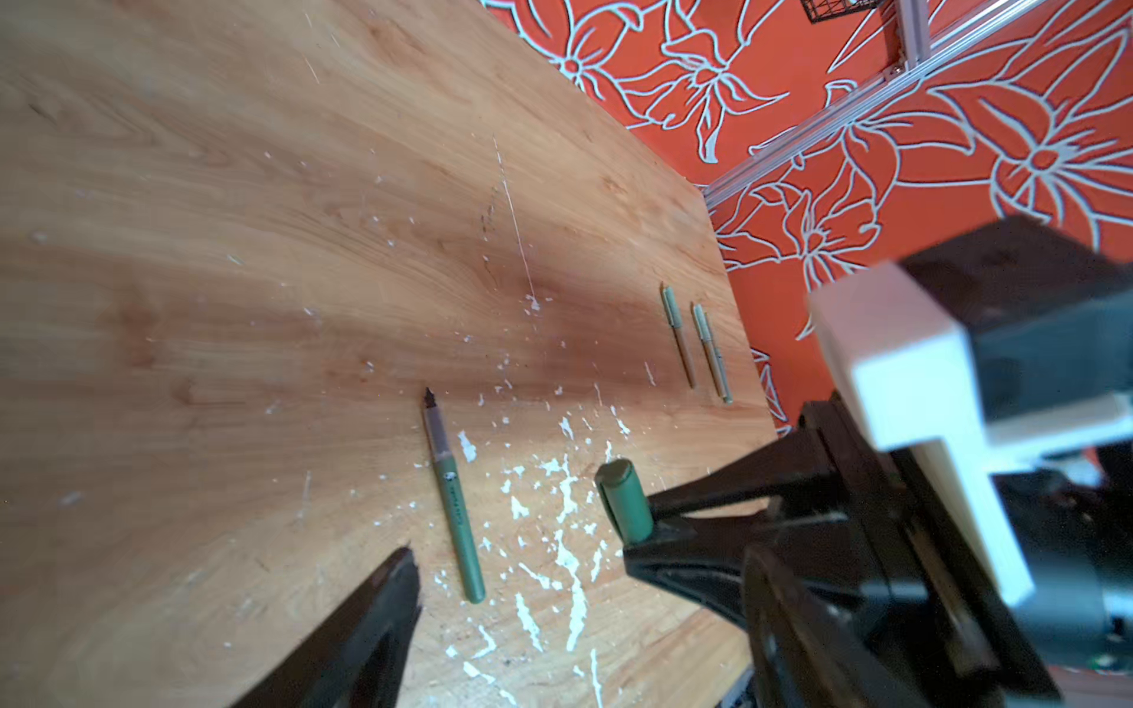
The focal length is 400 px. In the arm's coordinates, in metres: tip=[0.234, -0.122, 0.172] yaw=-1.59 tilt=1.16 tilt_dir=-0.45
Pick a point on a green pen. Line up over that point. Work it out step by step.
Green pen: pixel (434, 426)
Where the gripper would land: (338, 580)
Error right in the picture: about 0.031 m
Error up in the picture: about 0.080 m
Picture right, in the arm's axes = (cos(yaw), sin(yaw)) = (cos(-1.59), sin(-1.59)) = (-0.019, -1.000)
Picture up, in the arm's axes = (-sin(yaw), cos(yaw)) = (1.000, -0.019)
Move = error right * picture right + error up * picture up = 0.031 * (-0.019, -1.000) + 0.080 * (1.000, -0.019) = (0.079, -0.033) m
Goal = tip + move = (0.234, -0.122) + (0.079, -0.033) = (0.313, -0.155) m
Length of the move = sqrt(0.079^2 + (-0.033)^2) = 0.086 m
Already lined up (within 0.02 m)? 0.086 >= 0.02, so no
